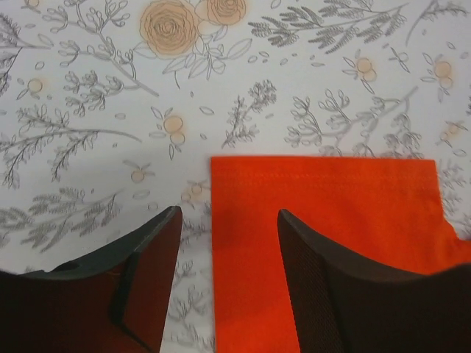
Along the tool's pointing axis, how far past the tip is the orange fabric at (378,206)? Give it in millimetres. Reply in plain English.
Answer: Depth-wise, along the approach, the orange fabric at (378,206) lies in front of the fingers by 32 millimetres.
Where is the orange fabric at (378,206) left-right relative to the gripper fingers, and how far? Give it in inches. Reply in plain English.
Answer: The off-center distance of the orange fabric at (378,206) from the gripper centerline is 4.1 inches to the right.
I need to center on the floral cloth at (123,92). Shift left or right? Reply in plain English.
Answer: Aligning the TCP with the floral cloth at (123,92) requires a shift to the left.
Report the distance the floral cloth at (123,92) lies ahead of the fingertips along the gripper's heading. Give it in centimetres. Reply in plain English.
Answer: For the fingertips to be even with the floral cloth at (123,92), the arm must advance 8.5 centimetres.
